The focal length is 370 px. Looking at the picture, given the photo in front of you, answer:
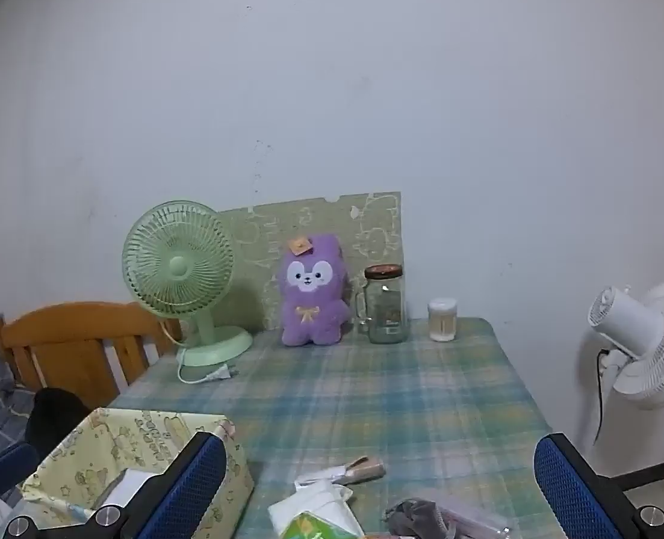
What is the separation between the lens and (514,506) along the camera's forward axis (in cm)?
26.8

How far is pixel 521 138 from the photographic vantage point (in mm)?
683

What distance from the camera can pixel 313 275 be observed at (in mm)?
728

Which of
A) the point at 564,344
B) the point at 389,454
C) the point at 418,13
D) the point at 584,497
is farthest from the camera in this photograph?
the point at 564,344

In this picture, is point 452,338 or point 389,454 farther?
point 452,338

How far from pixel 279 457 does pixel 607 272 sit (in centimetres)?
80.9

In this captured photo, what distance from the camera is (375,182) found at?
0.751m

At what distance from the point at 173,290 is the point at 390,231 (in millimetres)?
445

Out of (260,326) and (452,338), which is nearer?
(452,338)

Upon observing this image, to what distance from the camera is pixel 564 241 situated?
2.331 ft

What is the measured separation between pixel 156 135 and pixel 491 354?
87.4cm

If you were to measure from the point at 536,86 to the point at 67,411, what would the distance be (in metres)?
1.417

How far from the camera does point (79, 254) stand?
34.62 inches

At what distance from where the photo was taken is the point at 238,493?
12.30 inches

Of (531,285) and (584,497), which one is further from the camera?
(531,285)

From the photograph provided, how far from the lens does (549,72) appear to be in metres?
0.635

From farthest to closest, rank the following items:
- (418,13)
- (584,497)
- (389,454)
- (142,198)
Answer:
(142,198) → (418,13) → (389,454) → (584,497)

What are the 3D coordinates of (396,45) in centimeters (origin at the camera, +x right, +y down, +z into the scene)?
(11.7, -48.4, 67.9)

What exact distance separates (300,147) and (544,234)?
556 millimetres

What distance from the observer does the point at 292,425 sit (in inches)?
18.44

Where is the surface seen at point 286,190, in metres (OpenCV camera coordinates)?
(-0.098, -0.170, 0.781)

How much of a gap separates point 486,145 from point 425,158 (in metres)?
0.133

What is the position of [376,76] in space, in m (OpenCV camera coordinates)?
(0.079, -0.409, 0.702)
